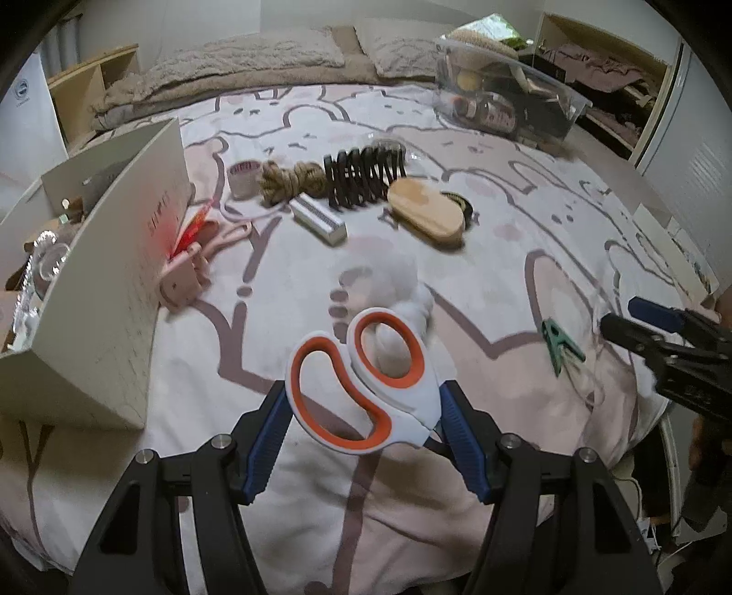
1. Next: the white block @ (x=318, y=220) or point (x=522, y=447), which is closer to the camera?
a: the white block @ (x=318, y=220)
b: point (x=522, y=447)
b: point (x=522, y=447)
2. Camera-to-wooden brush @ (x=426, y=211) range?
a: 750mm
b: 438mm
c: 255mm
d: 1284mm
c: 255mm
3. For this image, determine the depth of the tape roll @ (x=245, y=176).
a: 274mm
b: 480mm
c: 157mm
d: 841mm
a: 274mm
